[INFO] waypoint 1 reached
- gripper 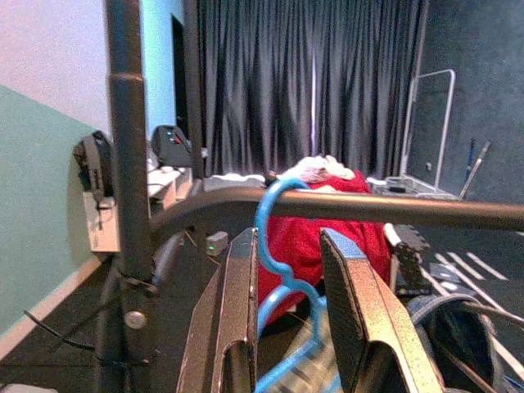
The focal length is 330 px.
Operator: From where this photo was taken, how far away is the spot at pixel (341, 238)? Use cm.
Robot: 10.0 cm
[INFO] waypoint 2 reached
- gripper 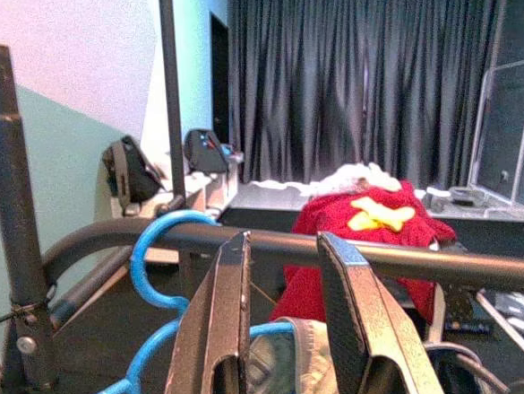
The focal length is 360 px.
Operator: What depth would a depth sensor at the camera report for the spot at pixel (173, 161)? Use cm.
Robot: 66.1 cm
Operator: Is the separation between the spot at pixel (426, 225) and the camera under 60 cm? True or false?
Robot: false
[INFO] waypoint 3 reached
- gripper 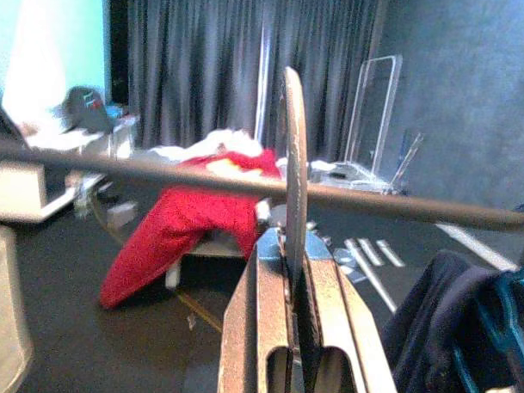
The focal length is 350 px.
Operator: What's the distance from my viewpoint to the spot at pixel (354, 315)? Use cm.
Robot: 7.3 cm
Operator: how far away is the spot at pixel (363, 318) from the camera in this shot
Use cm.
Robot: 7.3 cm
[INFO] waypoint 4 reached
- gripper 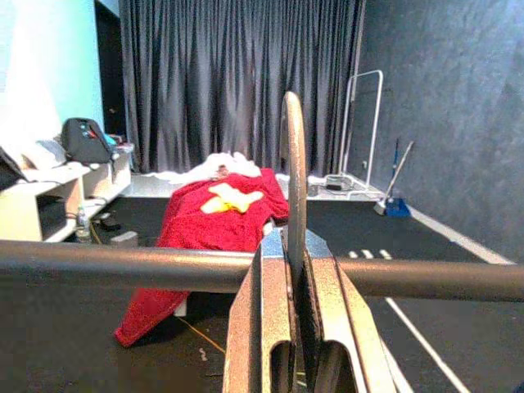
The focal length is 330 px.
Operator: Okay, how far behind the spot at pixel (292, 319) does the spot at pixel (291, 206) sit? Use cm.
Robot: 2.7 cm
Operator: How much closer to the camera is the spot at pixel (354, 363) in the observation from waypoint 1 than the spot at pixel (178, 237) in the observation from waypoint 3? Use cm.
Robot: 116.1 cm
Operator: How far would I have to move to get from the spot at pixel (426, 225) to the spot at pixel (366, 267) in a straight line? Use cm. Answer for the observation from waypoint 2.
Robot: 134.0 cm
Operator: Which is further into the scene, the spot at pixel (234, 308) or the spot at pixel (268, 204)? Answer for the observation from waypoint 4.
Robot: the spot at pixel (268, 204)
